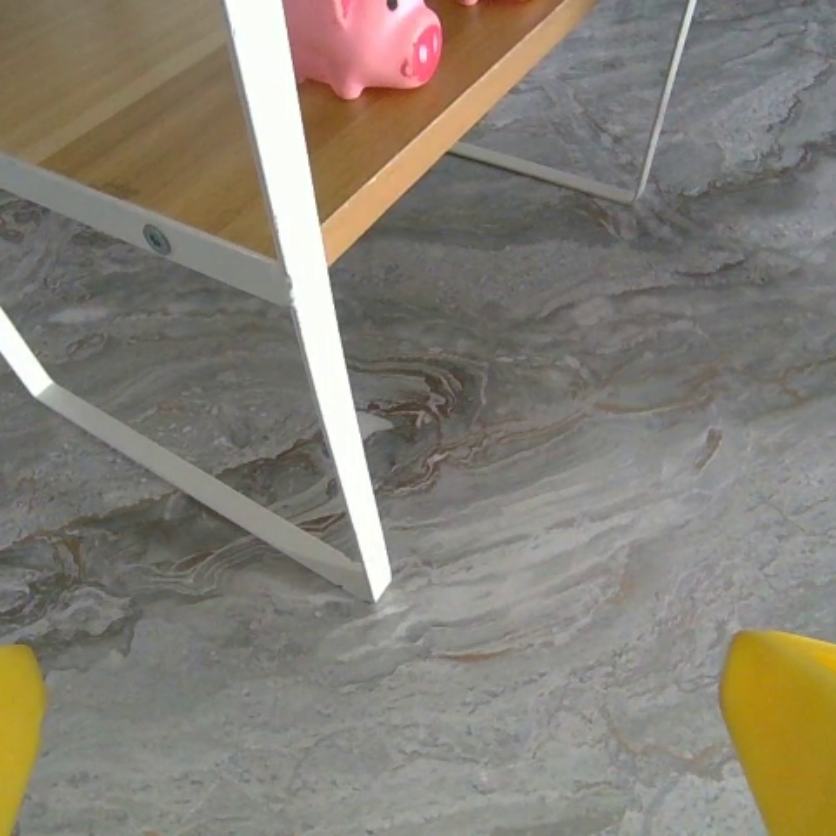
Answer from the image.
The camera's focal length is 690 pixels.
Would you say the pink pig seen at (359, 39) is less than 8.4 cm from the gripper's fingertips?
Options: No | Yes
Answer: No
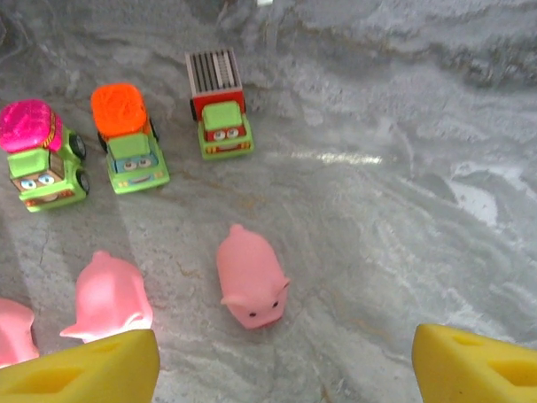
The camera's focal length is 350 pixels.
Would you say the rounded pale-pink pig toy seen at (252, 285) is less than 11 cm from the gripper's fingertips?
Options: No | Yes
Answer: Yes
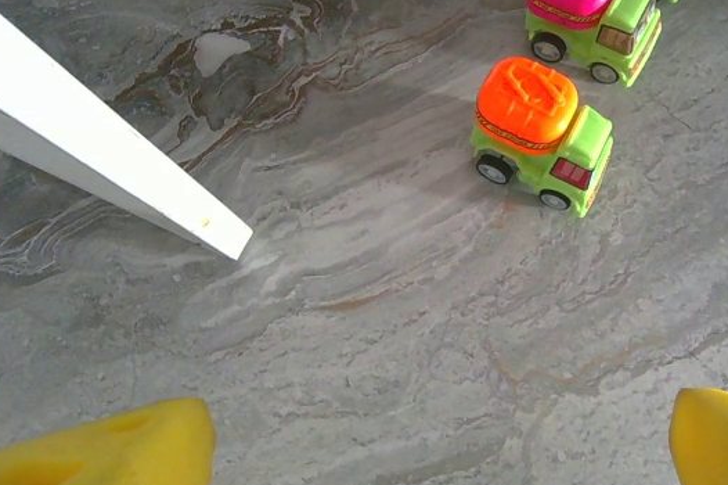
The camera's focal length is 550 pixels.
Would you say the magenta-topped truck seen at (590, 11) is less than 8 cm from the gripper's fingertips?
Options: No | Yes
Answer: No
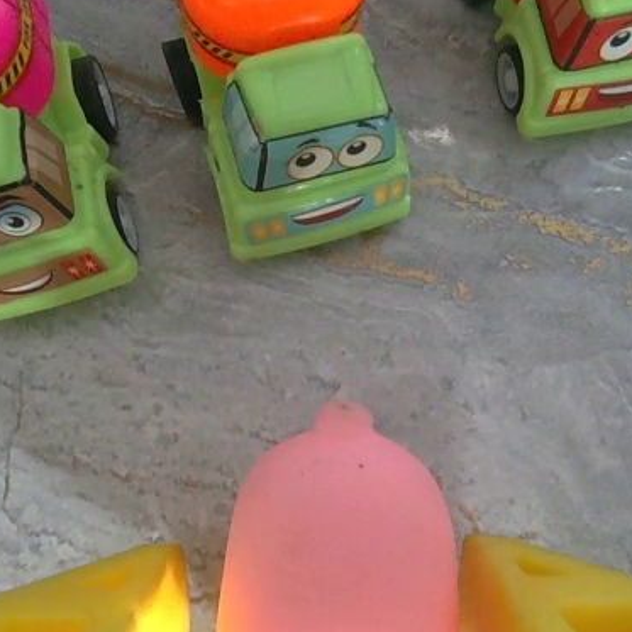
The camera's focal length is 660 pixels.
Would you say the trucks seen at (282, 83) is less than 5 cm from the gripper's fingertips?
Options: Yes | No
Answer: No
